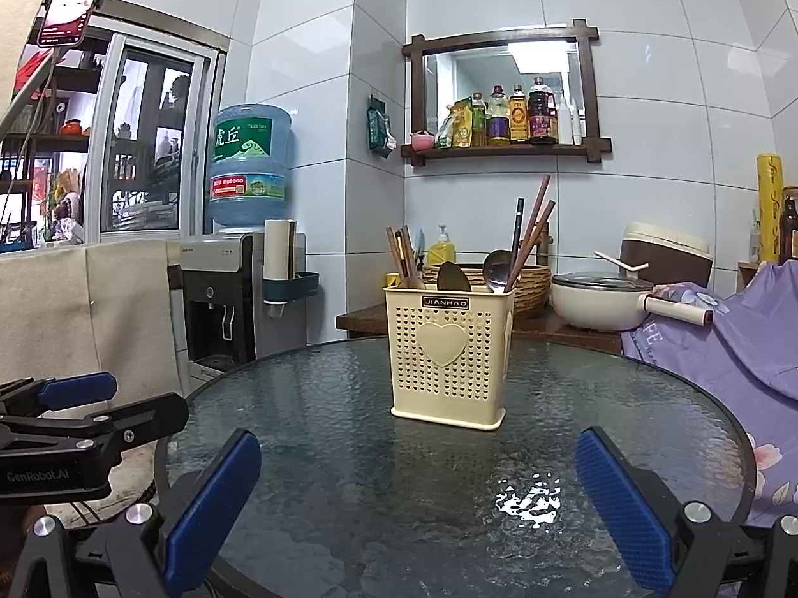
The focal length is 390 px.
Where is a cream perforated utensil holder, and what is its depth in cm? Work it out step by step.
Pixel: (446, 340)
Edges: (391, 359), (507, 359)
Size in pixels = 507 - 391 = 116 px
Physical size ≈ 13.3 cm
Distance = focal length * physical size / size in pixels = 390 * 13.3 / 116 = 44.7 cm
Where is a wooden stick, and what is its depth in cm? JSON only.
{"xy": [528, 248], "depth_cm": 42.1}
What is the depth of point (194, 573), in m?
0.063
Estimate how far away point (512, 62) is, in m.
1.239
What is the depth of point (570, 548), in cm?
22.9
